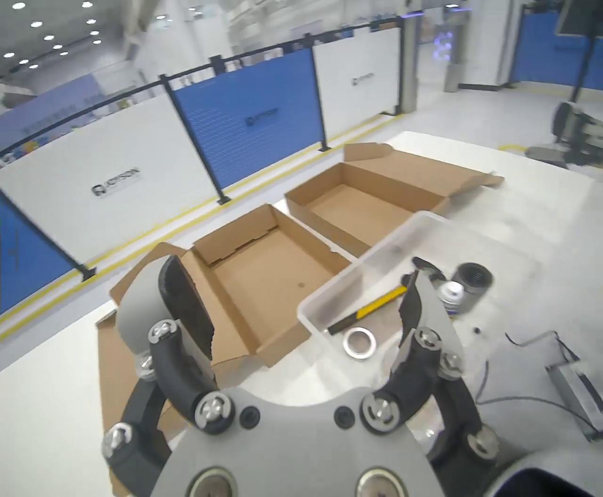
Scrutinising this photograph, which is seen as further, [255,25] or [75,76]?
[255,25]

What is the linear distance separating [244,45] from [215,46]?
383mm

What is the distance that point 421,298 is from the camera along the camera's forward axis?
0.100 metres

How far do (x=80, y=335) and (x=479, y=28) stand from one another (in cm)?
498.0

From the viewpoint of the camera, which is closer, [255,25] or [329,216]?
[329,216]

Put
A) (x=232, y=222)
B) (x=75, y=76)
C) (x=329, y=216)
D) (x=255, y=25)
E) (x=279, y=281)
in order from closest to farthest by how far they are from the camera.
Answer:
(x=279, y=281), (x=232, y=222), (x=329, y=216), (x=75, y=76), (x=255, y=25)

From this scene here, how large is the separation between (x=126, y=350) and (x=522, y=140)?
3.247 m

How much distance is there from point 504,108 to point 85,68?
15.037 ft

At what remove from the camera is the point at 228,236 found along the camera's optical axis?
1.797 feet

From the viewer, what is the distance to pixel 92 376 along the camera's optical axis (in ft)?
1.331

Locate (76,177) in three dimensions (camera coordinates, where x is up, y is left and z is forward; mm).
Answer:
(641, 1756, 1689)

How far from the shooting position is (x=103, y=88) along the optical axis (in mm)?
1912

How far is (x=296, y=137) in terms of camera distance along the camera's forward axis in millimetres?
2616

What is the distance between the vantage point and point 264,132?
238.1cm

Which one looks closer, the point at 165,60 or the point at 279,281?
the point at 279,281

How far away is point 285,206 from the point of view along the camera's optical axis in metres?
0.670

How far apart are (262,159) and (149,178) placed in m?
1.166

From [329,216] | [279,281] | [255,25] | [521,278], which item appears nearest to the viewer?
[521,278]

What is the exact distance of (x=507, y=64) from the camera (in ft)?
9.171

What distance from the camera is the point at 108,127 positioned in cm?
166.6

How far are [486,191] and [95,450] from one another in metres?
0.954

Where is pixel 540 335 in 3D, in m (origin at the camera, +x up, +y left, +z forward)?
(-0.116, -0.366, 0.308)

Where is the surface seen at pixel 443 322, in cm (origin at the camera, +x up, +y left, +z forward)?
(-2.6, -6.0, 9.0)
